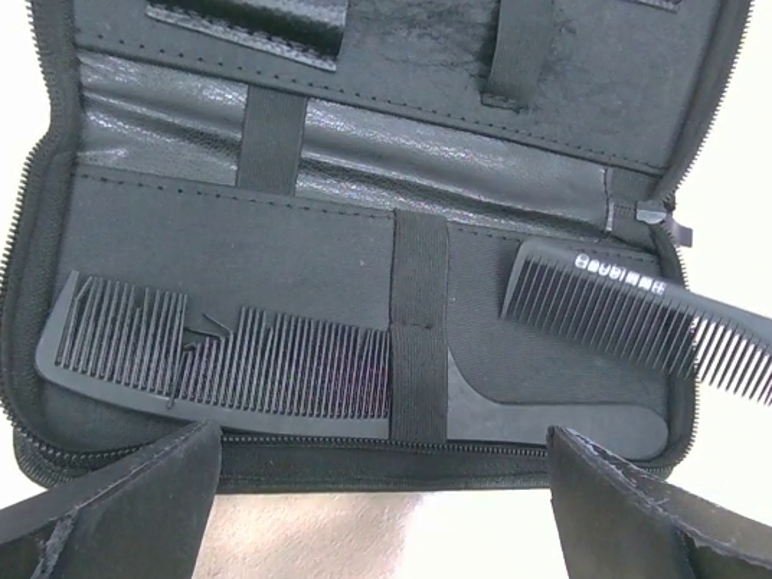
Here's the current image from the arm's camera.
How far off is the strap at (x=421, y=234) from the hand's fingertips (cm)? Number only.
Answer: 7.4
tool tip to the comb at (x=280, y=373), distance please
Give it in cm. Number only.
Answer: 3.8
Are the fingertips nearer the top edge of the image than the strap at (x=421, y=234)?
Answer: no
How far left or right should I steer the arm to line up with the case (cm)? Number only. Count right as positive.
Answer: -3.2
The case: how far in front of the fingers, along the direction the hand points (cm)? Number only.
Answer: 7.2
